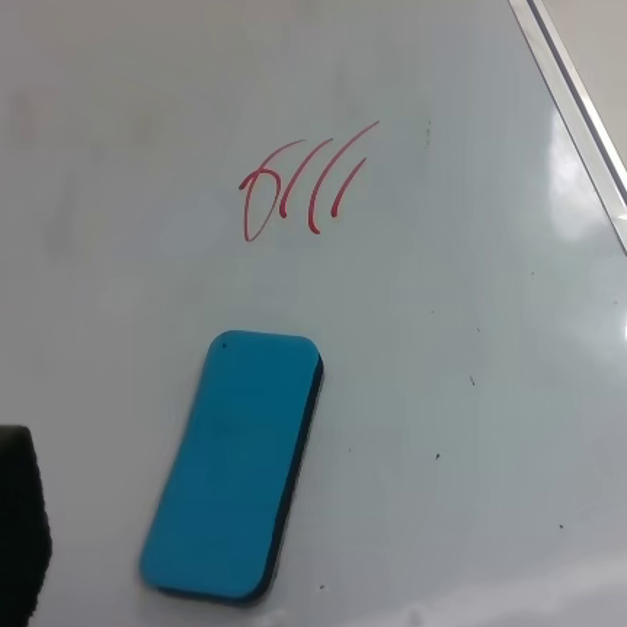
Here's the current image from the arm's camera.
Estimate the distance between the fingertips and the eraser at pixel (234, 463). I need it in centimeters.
The eraser at pixel (234, 463) lies roughly 27 cm from the fingertips.
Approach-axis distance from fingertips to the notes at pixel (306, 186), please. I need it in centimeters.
Along the gripper's pointing direction, the notes at pixel (306, 186) lies ahead of the fingertips by 37 cm.
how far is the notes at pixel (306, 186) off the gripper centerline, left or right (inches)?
Compared with the fingertips, the notes at pixel (306, 186) sits off to the side by 2 in to the left.
